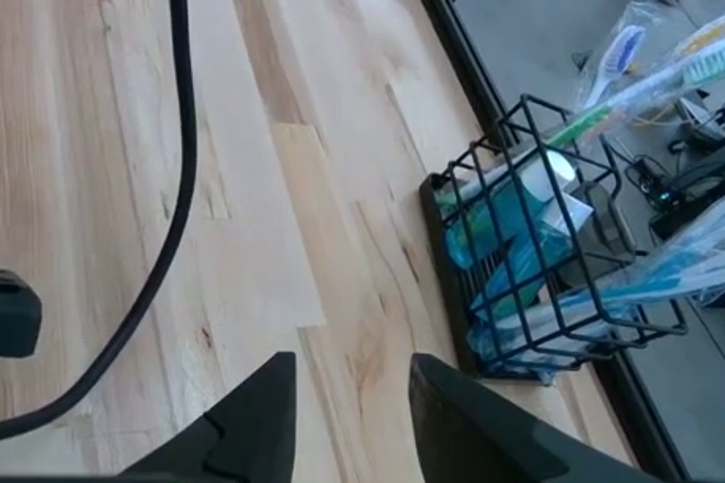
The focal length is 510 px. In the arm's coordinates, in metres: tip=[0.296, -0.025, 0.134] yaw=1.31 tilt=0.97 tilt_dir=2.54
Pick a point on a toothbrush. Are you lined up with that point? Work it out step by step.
Toothbrush: pixel (623, 49)
Going straight down, the gripper lands at: (180, 481)
Offset right in the picture ≈ 0.200 m
Offset up in the picture ≈ 0.236 m
Picture right, in the arm's axes = (cos(yaw), sin(yaw)) = (cos(1.31), sin(1.31)) = (0.258, 0.966)
Picture up, in the arm's axes = (-sin(yaw), cos(yaw)) = (-0.966, 0.258)
Move = offset right × picture right + offset up × picture up = 0.200 × (0.258, 0.966) + 0.236 × (-0.966, 0.258) = (-0.176, 0.254) m
New position = tip + move = (0.296, -0.025) + (-0.176, 0.254) = (0.120, 0.229) m
Distance to move = √((-0.176)² + 0.254²) = 0.309 m
Lined up (within 0.02 m)? 0.309 ≥ 0.02, so no
